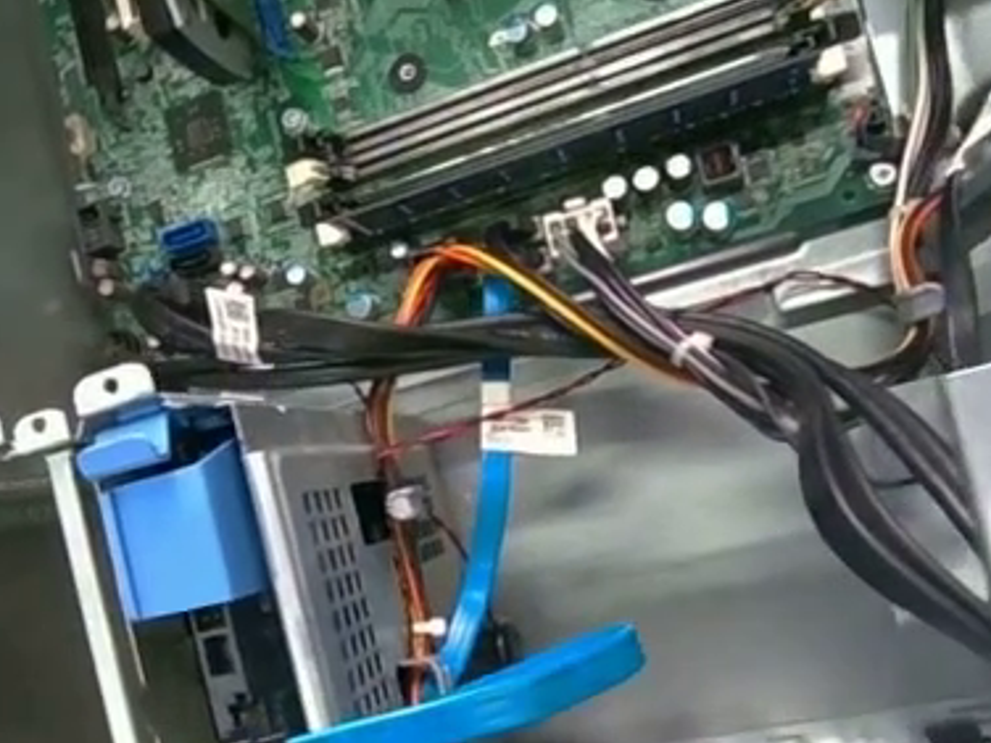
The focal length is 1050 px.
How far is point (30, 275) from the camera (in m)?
0.32
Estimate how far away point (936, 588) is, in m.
0.18
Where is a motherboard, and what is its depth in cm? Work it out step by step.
Pixel: (341, 61)
Edges: (61, 85), (876, 85)
Apparent size = 876 - 61 = 815 px
Physical size ≈ 25.7 cm
Depth = focal length * physical size / apparent size = 1050 * 25.7 / 815 = 33.1 cm
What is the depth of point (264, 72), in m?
0.33
